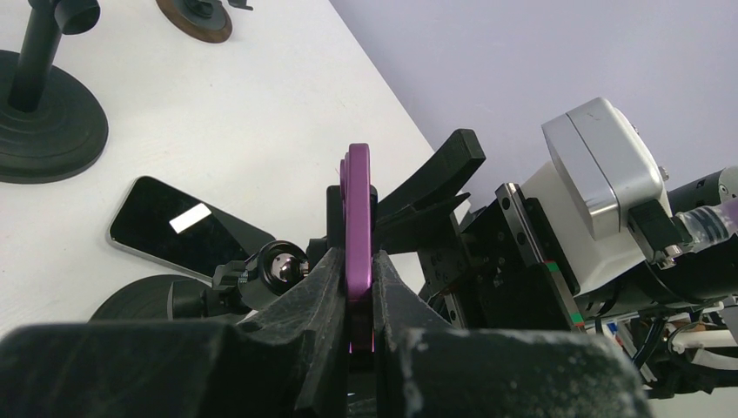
L/R offset to the phone from the tips?

Left 180 millimeters

Tell me how far the end effector's fingertips are from the black stand at (52, 115).

306 millimeters

Ignoring left-right and up-down, how far ahead of the fingers along the gripper's pointing direction is the phone?

117 millimeters

